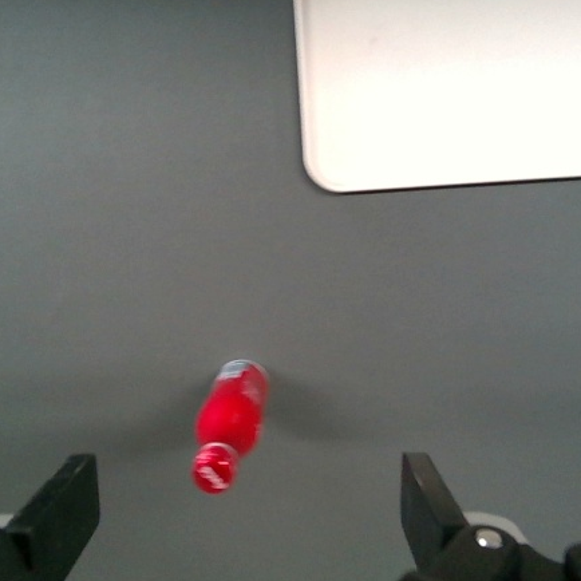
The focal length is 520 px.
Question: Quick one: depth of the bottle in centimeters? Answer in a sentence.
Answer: The bottle is at a depth of 39.4 cm.

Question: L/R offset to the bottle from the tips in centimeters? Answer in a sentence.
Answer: The left-right offset of the bottle with respect to the end effector is 2.6 cm left.

